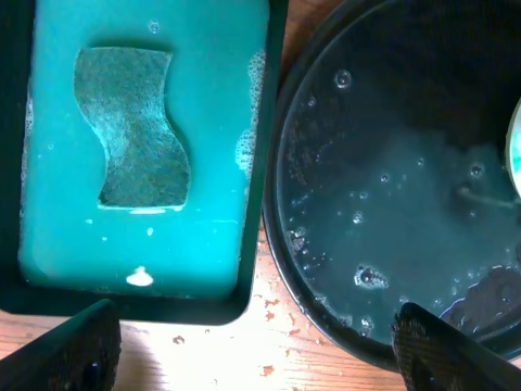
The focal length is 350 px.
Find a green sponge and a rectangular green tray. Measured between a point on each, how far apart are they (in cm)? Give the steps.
Green sponge: at (134, 128), depth ≈ 26.1 cm
Rectangular green tray: at (212, 163), depth ≈ 28.3 cm
Difference across the image ≈ 6.0 cm
Depth difference = 28.3 - 26.1 = 2.2 cm
Distance = √(difference across the image² + depth difference²) = √(6.0² + 2.2²) = 6.4 cm
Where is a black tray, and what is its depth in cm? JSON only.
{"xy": [397, 217], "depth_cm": 31.5}
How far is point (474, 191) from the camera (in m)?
0.322
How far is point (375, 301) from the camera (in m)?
0.323
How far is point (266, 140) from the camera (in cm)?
28.2
